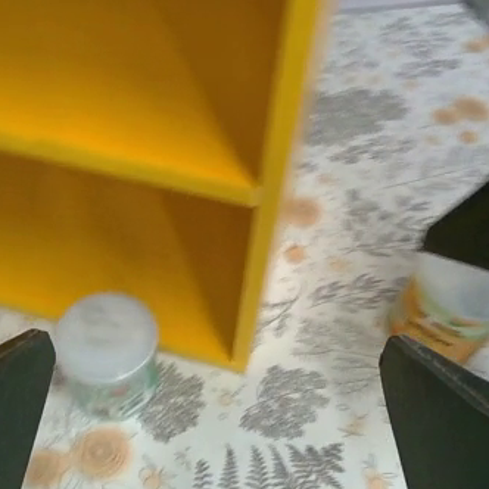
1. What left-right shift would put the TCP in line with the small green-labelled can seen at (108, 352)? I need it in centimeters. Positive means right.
-7.0
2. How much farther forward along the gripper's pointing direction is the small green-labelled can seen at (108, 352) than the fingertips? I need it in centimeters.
11.9
